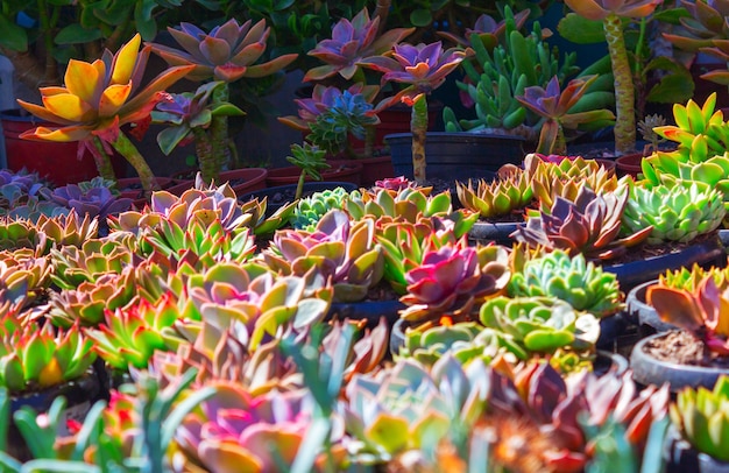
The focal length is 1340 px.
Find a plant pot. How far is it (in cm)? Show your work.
Location: (457, 154)
Endpoints: (391, 155), (523, 154)
Size in the image = sqrt((523 - 391)**2 + (155 - 154)**2) = 132 px
Physical size ~ 15.2 cm
Depth = focal length * physical size / size in the image = 1340 * 15.2 / 132 = 154.3 cm
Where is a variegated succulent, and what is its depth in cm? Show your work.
Location: (259, 299)
Endpoints: (189, 294), (328, 305)
Size in the image = sqrt((328 - 189)**2 + (305 - 294)**2) = 139 px
Physical size ~ 10.2 cm
Depth = focal length * physical size / size in the image = 1340 * 10.2 / 139 = 98.3 cm
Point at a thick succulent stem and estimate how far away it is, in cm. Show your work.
Location: (621, 86)
Endpoints: (614, 14), (628, 152)
Size in the image = sqrt((628 - 614)**2 + (152 - 14)**2) = 139 px
Physical size ~ 16.3 cm
Depth = focal length * physical size / size in the image = 1340 * 16.3 / 139 = 157.1 cm
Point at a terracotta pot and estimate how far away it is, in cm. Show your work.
Location: (326, 175)
Endpoints: (266, 178), (361, 170)
Size in the image = sqrt((361 - 266)**2 + (178 - 170)**2) = 95 px
Physical size ~ 12.3 cm
Depth = focal length * physical size / size in the image = 1340 * 12.3 / 95 = 173.5 cm
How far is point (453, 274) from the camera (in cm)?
101.1
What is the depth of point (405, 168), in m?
1.607
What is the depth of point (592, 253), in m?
1.119
